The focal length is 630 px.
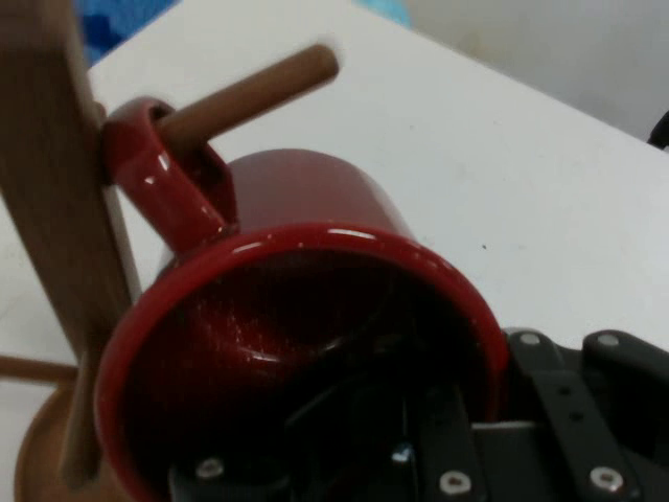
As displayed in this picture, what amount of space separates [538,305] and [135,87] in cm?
35.6

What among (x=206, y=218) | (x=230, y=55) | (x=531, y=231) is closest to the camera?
(x=206, y=218)

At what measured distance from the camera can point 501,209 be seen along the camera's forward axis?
495mm

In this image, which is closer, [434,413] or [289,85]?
[434,413]

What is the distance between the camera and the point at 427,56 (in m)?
0.583

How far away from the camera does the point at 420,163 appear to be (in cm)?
51.1

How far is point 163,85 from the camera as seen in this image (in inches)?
20.44

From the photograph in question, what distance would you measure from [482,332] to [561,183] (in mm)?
412

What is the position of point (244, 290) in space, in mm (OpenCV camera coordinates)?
(-29, 13, 200)

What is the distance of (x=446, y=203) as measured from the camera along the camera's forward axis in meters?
0.491

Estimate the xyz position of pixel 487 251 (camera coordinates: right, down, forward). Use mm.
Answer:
(113, 1, 471)

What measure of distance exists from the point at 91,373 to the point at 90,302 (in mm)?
20

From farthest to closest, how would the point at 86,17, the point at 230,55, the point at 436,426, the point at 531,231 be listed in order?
the point at 86,17, the point at 230,55, the point at 531,231, the point at 436,426

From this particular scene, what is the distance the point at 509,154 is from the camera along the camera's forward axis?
0.529 meters

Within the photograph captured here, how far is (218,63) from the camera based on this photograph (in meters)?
0.542

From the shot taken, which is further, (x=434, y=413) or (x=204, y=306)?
(x=204, y=306)

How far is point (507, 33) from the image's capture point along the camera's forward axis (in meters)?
1.028

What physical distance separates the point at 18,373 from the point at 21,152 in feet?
0.391

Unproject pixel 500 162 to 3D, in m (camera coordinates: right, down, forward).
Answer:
(0.136, -0.072, 0.522)

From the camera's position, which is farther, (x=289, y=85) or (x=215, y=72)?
(x=215, y=72)

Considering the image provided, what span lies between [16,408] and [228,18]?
378mm

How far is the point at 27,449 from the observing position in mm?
344

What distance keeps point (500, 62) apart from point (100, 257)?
1.014 metres
